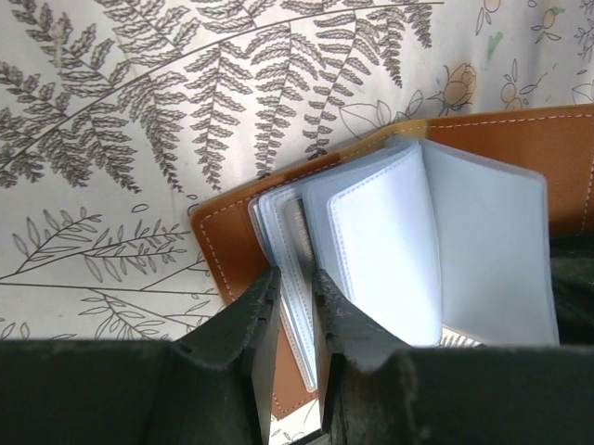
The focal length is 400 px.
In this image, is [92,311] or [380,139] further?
[380,139]

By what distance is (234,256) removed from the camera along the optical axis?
0.141m

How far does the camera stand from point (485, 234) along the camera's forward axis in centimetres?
14.6

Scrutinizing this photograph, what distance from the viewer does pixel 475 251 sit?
152 millimetres

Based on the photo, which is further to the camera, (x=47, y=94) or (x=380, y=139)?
(x=380, y=139)

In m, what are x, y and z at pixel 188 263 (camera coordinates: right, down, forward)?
(-0.037, 0.014, 0.138)

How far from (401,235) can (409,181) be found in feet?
0.065

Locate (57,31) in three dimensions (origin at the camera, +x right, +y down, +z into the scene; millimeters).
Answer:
(-61, -48, 101)

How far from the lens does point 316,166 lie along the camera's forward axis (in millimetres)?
145

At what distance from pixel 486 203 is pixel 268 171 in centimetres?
7.8

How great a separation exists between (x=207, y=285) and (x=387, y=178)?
74 mm

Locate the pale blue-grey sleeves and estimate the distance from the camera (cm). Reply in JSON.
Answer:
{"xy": [388, 241], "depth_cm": 14.5}

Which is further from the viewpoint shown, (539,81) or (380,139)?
(539,81)

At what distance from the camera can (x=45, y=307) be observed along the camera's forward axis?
12.1 centimetres

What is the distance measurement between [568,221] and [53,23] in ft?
0.613

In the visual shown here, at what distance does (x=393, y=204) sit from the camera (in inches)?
5.54

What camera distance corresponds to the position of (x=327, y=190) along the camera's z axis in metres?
0.134

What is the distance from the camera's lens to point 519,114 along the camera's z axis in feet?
0.476
